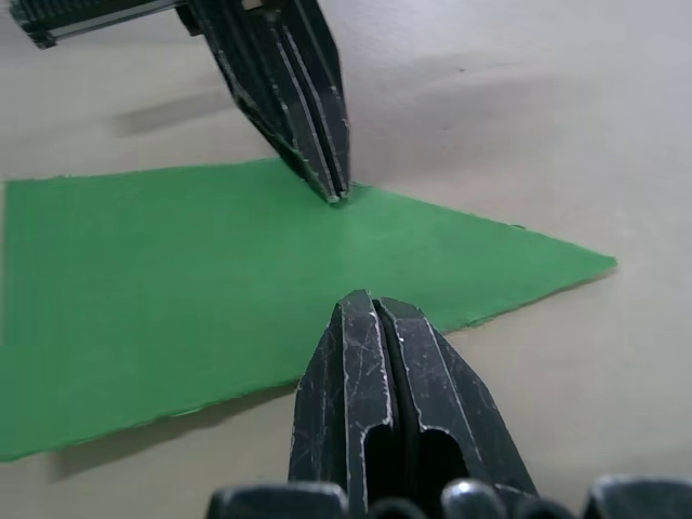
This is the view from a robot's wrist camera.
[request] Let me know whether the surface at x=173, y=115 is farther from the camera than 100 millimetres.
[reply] yes
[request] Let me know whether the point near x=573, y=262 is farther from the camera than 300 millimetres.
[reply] no
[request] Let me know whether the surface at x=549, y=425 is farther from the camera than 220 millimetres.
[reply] no
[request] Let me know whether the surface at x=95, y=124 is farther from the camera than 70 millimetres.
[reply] yes
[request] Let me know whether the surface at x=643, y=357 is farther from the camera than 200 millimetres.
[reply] no
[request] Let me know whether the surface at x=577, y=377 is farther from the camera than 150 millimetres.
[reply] no
